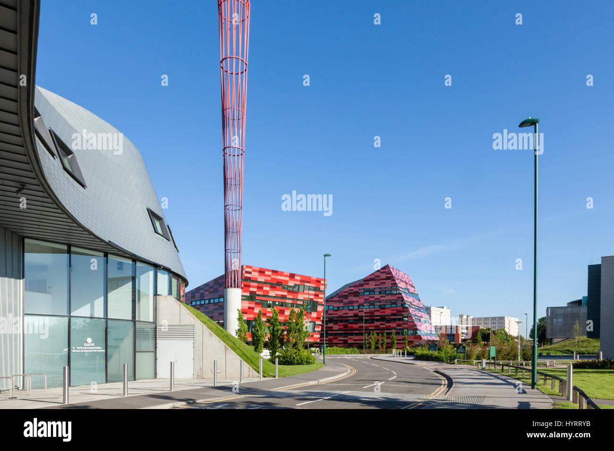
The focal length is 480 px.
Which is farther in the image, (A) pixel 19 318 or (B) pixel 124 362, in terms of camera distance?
(B) pixel 124 362

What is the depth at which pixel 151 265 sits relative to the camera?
79.7 ft

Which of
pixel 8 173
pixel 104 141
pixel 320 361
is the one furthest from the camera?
pixel 320 361

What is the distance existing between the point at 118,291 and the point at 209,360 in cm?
553

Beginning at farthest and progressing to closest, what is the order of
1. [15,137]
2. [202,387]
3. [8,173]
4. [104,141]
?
[104,141]
[202,387]
[8,173]
[15,137]

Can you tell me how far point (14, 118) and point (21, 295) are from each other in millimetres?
11203

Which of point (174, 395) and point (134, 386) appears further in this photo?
point (134, 386)

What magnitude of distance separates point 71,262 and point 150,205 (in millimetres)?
9932

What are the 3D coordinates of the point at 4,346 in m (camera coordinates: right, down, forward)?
(-10.28, 4.10, 16.36)

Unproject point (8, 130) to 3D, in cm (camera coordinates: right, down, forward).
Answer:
(-551, -175, 888)

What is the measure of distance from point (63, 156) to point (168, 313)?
9.25m

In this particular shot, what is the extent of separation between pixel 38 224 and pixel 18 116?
28.1 feet

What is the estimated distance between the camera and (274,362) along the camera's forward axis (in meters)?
39.1

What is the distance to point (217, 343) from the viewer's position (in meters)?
23.5

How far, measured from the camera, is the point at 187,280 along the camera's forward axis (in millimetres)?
32531

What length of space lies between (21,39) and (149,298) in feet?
61.5

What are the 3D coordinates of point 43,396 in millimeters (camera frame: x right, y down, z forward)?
(-8357, 5449, 15273)

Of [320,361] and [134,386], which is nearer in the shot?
[134,386]

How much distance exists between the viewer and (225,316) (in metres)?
47.6

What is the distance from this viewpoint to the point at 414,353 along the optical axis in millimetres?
63188

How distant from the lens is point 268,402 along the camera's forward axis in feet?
47.0

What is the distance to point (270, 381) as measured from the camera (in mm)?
21766
